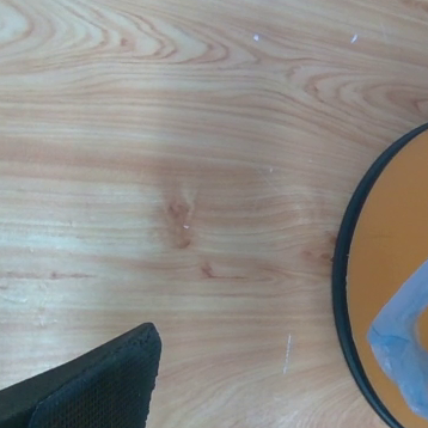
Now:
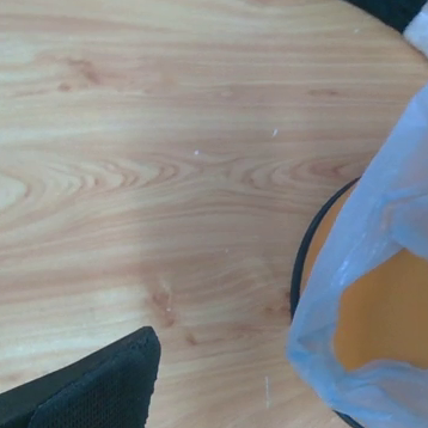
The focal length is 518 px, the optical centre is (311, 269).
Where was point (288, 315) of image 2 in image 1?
[329, 265]
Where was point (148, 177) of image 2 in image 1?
[191, 53]
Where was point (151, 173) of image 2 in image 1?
[195, 49]
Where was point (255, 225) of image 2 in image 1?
[310, 146]
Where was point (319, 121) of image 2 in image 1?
[408, 38]
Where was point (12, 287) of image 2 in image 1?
out of view
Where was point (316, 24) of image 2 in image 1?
out of view
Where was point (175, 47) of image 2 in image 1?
out of view
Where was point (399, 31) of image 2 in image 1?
out of view
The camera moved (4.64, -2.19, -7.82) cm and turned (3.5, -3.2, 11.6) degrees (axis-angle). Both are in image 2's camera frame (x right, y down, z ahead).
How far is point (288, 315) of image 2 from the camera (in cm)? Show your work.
Same point in image 1: (329, 265)
Lens distortion: small
Corrected for the turn = (329, 265) rotated by (-3.5, 3.2, -11.6) degrees = (360, 290)
Disparity in x = 360 − 288 = 72 px
Pixels from centre = 360 − 311 = 49 px
Depth = (focal length × move right − pixels from centre × move ahead) / disparity = (518 × 4.64 − 49 × (-7.82)) / 72 = (2403.52 − (-383.18)) / 72 = 2786.7 / 72 = 38.7 cm
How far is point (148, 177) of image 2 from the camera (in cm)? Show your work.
Same point in image 1: (191, 53)
Lens distortion: small
Corrected for the turn = (191, 53) rotated by (-3.5, 3.2, -11.6) degrees = (187, 116)
Disparity in y = 116 − 177 = -61 px
Pixels from centre = 116 − 269 = -153 px
Depth = (focal length × move down − pixels from centre × move ahead) / disparity = (518 × (-2.19) − (-153) × (-7.82)) / (-61) = (-1134.42 − 1196.46) / (-61) = -2330.88 / (-61) = 38.2 cm
